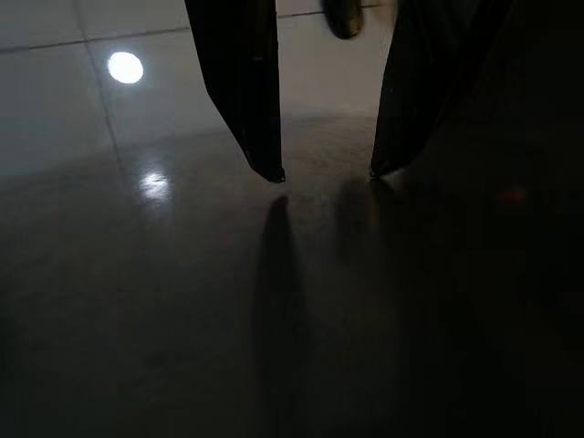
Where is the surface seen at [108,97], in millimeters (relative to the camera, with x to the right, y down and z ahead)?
(-296, -207, 576)

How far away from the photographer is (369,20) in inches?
24.65

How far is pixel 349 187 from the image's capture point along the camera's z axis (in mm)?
106

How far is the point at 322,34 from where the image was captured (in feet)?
2.026

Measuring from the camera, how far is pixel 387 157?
98mm

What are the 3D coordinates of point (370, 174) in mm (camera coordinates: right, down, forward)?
(23, -15, 107)

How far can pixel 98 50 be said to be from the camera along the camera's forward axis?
558mm

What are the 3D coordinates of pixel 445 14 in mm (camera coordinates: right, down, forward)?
(29, -39, 67)

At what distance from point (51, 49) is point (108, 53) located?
8.3 centimetres

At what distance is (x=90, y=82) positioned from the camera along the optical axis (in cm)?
56.8

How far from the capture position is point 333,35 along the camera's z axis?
0.621 meters

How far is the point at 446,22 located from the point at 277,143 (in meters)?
0.044

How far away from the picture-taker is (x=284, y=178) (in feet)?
0.313

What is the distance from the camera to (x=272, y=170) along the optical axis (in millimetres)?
92
